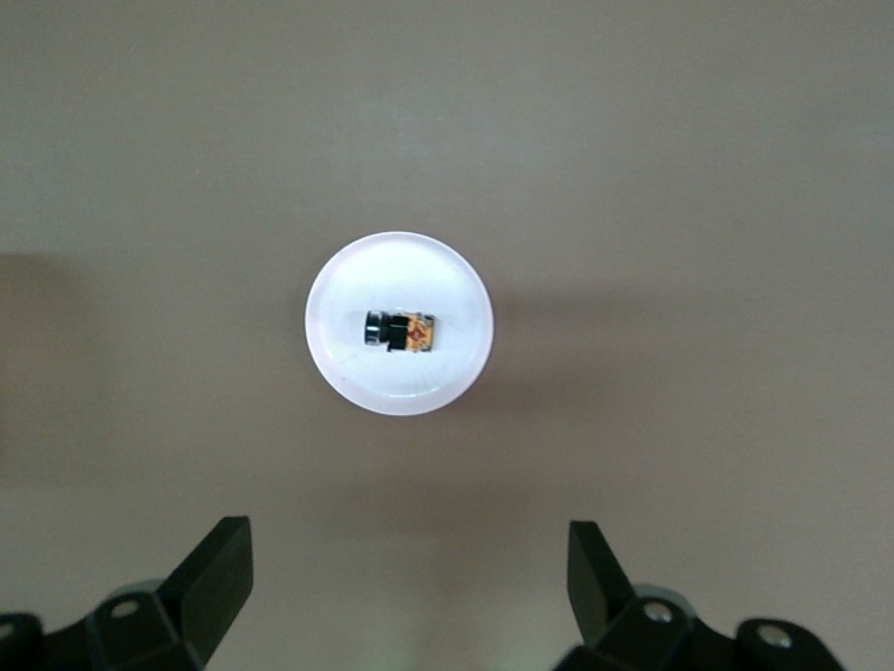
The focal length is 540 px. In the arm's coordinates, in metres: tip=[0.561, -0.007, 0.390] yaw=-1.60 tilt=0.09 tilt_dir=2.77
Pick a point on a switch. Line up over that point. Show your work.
Switch: pixel (398, 330)
Going straight down, the gripper lands at: (446, 321)
Offset right in the picture: about -0.046 m
Offset up in the picture: about -0.004 m
Picture right, in the arm's axes = (cos(yaw), sin(yaw)) = (cos(-1.60), sin(-1.60)) = (-0.029, -1.000)
Picture up, in the arm's axes = (-sin(yaw), cos(yaw)) = (1.000, -0.029)
Move = offset right * picture right + offset up * picture up = -0.046 * (-0.029, -1.000) + (-0.004) * (1.000, -0.029) = (-0.003, 0.046) m
Goal = tip + move = (0.561, -0.007) + (-0.003, 0.046) = (0.558, 0.039) m
Length of the move = sqrt((-0.003)^2 + 0.046^2) = 0.046 m
Lined up already (within 0.02 m)? 0.046 >= 0.02, so no
